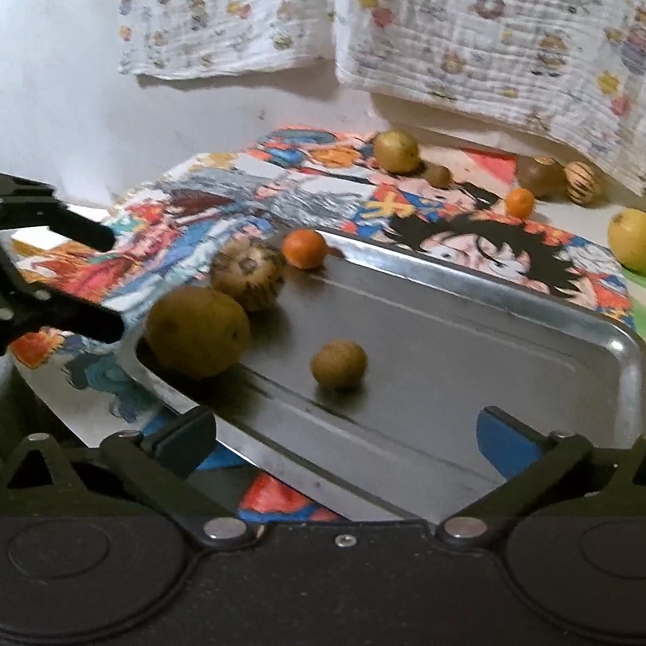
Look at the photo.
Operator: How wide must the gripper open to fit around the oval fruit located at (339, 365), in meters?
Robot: 0.030m
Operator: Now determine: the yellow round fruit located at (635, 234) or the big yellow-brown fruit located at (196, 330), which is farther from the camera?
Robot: the yellow round fruit
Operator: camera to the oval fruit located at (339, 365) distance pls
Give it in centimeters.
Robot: 21.1cm
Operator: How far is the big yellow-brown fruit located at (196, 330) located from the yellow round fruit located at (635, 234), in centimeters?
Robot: 35.9cm
